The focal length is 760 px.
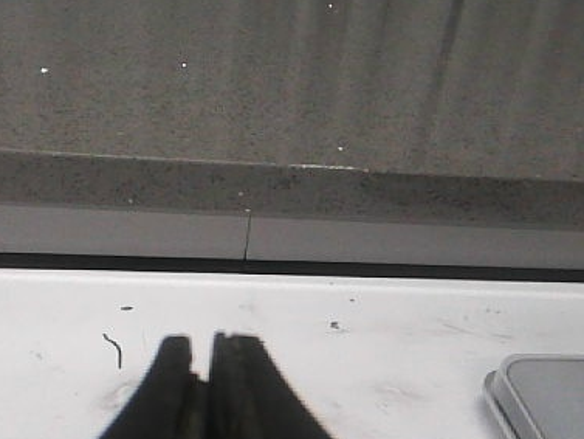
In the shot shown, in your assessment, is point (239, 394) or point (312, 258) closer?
point (239, 394)

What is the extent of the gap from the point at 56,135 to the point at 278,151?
0.158m

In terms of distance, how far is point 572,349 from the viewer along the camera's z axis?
21.87 inches

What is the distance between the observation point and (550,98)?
0.720 m

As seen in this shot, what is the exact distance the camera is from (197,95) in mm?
619

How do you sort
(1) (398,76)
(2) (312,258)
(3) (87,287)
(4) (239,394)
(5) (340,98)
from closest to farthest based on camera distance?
(4) (239,394)
(3) (87,287)
(2) (312,258)
(5) (340,98)
(1) (398,76)

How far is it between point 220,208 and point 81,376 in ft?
0.507

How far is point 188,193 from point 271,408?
44.1cm

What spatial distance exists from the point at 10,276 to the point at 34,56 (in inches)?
8.51

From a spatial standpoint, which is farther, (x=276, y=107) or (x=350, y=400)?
(x=276, y=107)

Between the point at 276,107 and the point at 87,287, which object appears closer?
the point at 87,287

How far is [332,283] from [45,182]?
0.741ft

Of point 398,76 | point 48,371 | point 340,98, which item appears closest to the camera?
point 48,371

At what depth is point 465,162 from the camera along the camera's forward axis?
0.574 m

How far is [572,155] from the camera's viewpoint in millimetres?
612

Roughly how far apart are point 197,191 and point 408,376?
0.187 m

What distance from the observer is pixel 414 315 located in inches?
22.15

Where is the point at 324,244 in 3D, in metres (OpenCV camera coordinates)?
(0.024, 0.019, 0.578)

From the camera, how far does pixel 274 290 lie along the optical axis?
564 millimetres

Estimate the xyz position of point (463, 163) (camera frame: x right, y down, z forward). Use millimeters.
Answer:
(125, -41, 574)

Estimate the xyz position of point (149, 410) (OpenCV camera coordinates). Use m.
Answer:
(-0.018, 0.024, 0.095)

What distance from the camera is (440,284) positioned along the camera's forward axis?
0.602m

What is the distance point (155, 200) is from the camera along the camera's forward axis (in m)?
0.528
